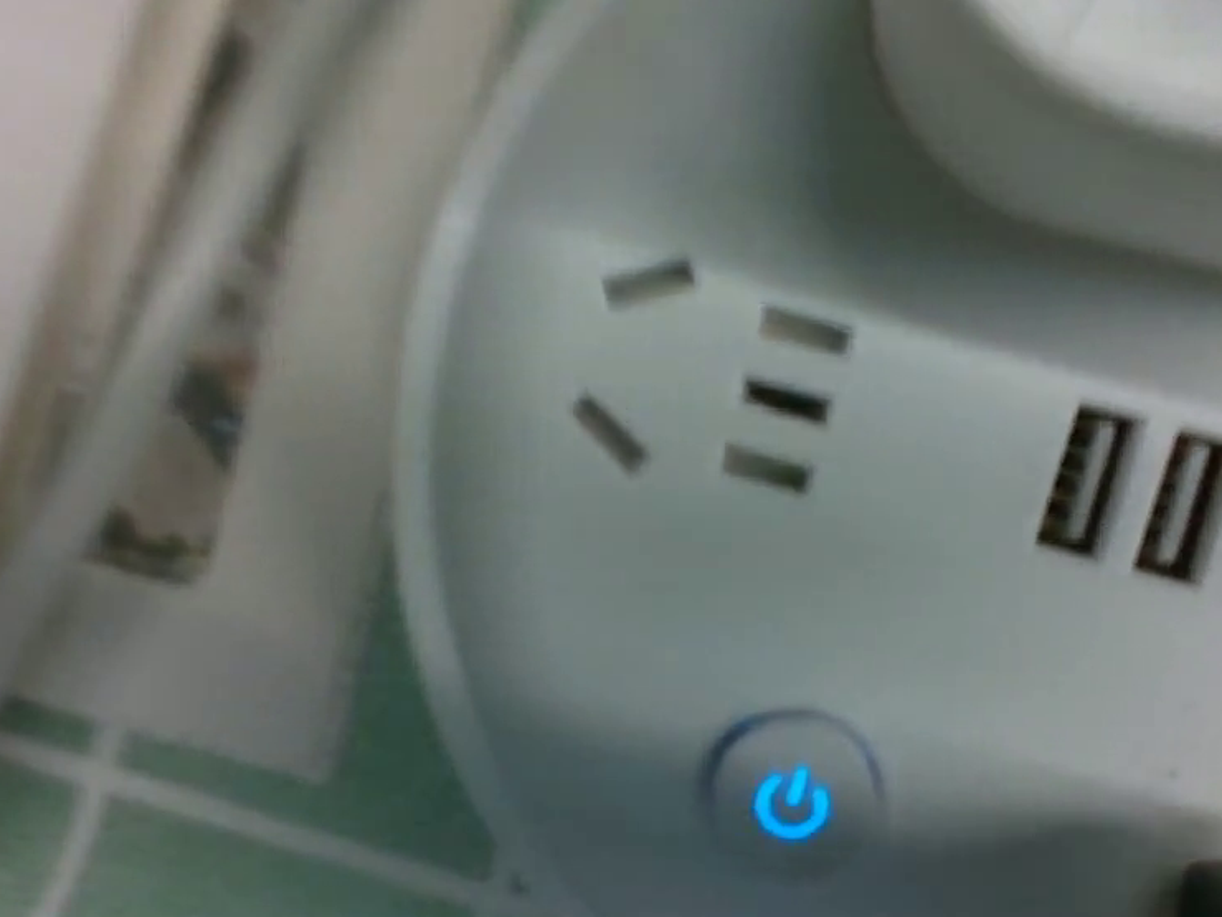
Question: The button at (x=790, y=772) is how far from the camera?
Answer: Around 5.3 in

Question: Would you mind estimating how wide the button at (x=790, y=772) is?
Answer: Around 0.6 in

